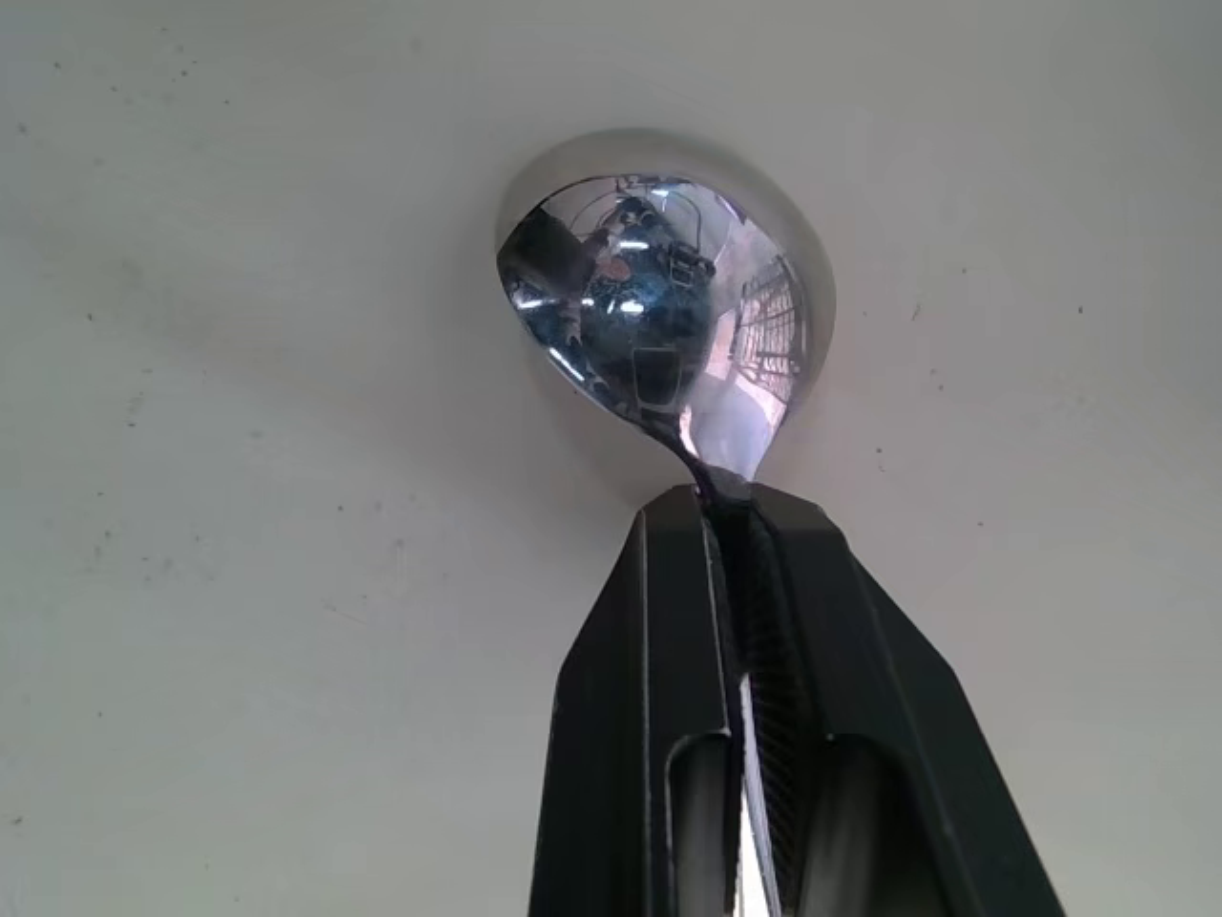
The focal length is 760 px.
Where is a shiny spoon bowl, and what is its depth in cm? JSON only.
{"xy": [663, 272], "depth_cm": 9.2}
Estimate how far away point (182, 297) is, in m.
0.099
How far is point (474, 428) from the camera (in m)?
0.101
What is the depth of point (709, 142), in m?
0.103
